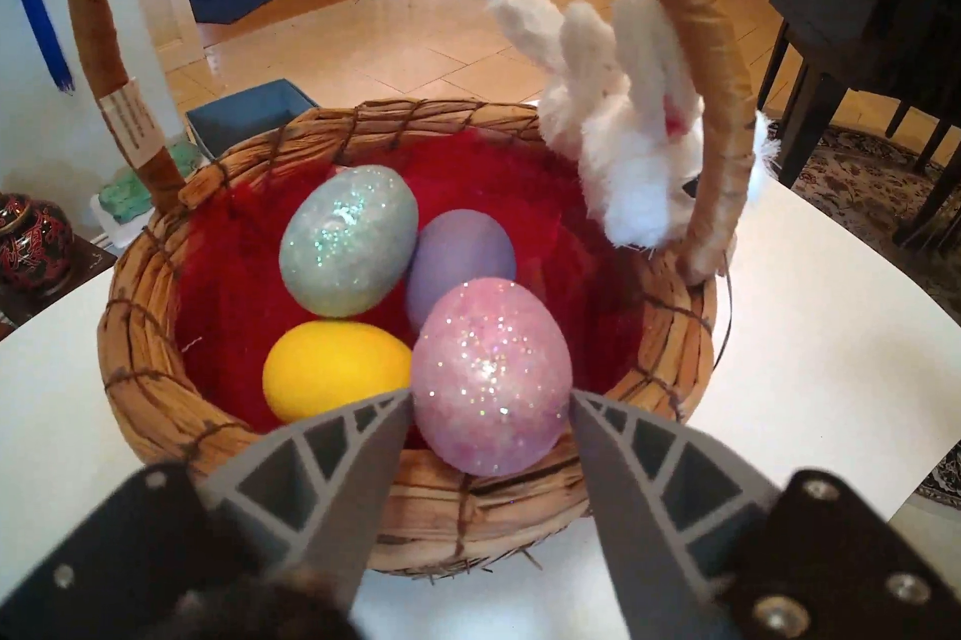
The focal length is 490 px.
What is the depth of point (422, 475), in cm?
12.5
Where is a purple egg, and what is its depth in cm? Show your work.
Position in the image: (462, 251)
Edges: (405, 287), (505, 231)
Apparent size = sqrt((505 - 405)**2 + (287 - 231)**2) = 115 px
Physical size ~ 4.1 cm
Depth = focal length * physical size / apparent size = 490 * 4.1 / 115 = 17.5 cm
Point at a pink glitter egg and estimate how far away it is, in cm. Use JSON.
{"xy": [490, 378], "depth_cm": 12.0}
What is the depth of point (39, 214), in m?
0.89
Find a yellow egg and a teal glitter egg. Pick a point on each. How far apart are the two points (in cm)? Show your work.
Yellow egg: at (336, 369), depth ~ 14.5 cm
Teal glitter egg: at (345, 242), depth ~ 14.9 cm
Offset across the image ~ 3.8 cm
Depth offset = 14.9 - 14.5 = 0.4 cm
Straight-line distance = sqrt(offset across the image**2 + depth offset**2) = sqrt(3.8**2 + 0.4**2) = 3.8 cm
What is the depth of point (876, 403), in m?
0.28
